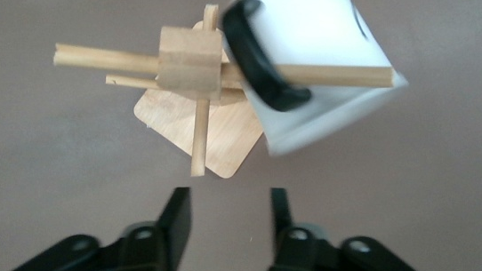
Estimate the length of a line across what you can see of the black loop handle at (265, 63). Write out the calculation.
Actual size: about 6.0 cm
Edge pixels: (233, 3), (291, 109)
Apparent size = sqrt((291 - 233)^2 + (109 - 3)^2) = 121 px
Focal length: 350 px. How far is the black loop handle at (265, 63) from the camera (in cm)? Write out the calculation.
Distance from the camera = focal length * actual size / apparent size = 350 * 6.0 / 121 = 17.4 cm
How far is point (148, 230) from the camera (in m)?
0.118
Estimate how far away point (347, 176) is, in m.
0.484
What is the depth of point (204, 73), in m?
0.142
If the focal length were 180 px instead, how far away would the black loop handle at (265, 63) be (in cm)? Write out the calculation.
Distance from the camera = focal length * actual size / apparent size = 180 * 6.0 / 121 = 8.9 cm
